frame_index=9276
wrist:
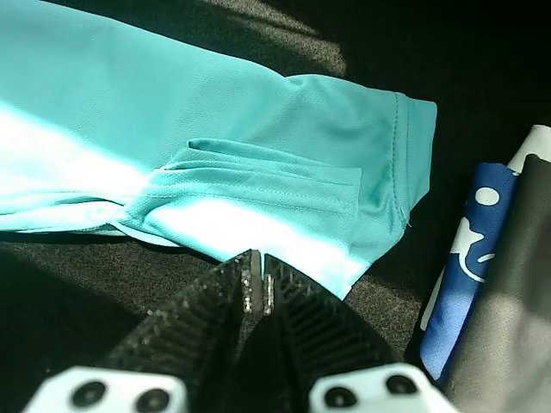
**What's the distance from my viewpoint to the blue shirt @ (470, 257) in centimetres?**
21 cm.

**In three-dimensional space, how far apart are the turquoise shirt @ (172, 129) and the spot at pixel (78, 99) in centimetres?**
6 cm.

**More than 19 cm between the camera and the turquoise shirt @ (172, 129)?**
Yep.

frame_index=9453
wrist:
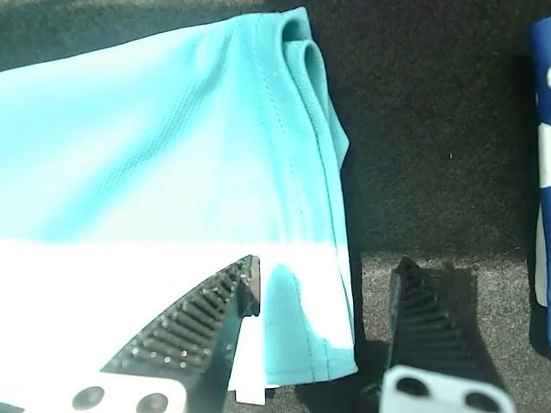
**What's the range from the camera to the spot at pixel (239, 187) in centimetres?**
15 cm.

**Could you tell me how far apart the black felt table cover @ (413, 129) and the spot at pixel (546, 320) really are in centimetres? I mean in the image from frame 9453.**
11 cm.

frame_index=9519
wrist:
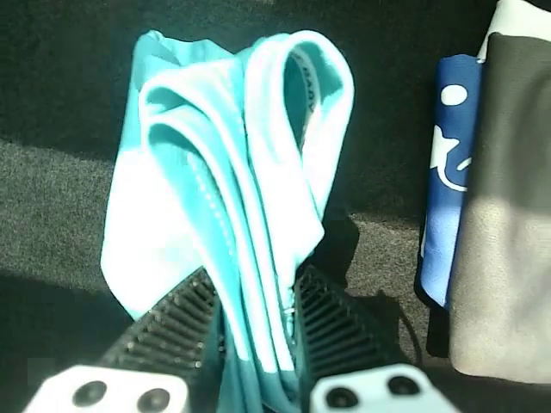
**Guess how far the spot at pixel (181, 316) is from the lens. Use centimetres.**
10 cm.

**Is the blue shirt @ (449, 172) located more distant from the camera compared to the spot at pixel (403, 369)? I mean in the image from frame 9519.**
Yep.

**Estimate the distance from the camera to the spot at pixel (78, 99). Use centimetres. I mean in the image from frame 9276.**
23 cm.

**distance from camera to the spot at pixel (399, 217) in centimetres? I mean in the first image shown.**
23 cm.

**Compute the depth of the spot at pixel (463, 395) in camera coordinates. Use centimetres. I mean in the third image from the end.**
20 cm.

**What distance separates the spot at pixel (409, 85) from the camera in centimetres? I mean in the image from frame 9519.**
22 cm.

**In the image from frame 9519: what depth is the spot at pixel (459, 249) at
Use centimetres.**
19 cm.

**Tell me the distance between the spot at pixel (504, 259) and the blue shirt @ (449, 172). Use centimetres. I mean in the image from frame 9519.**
5 cm.

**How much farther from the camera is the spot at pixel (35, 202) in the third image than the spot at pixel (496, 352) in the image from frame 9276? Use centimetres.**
5 cm.

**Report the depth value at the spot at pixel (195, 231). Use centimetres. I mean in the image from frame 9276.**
23 cm.

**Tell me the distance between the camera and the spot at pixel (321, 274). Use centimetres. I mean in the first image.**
23 cm.

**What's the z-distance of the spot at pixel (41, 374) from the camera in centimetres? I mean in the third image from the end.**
26 cm.

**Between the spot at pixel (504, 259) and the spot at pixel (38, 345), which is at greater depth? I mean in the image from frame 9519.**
The spot at pixel (38, 345).

